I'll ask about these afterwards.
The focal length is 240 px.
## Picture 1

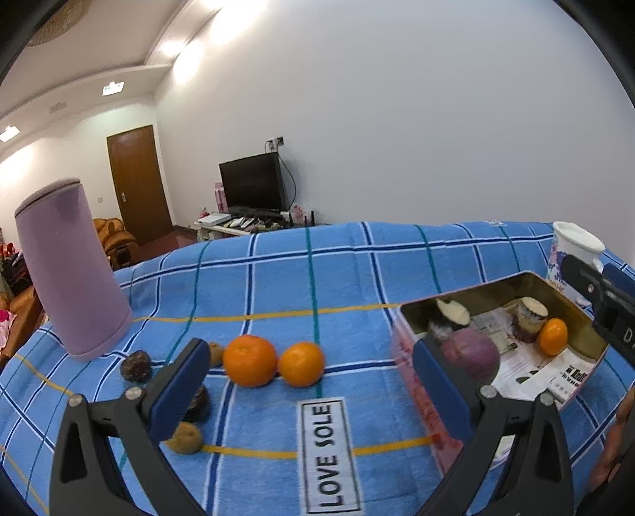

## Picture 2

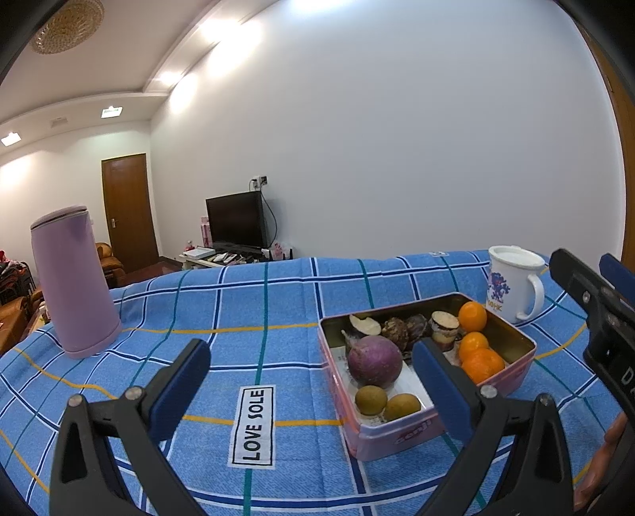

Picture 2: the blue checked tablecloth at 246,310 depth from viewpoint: 350 millimeters
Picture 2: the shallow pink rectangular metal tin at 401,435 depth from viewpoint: 127 millimeters
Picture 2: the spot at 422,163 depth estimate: 1085 millimeters
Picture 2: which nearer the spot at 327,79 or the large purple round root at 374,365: the large purple round root at 374,365
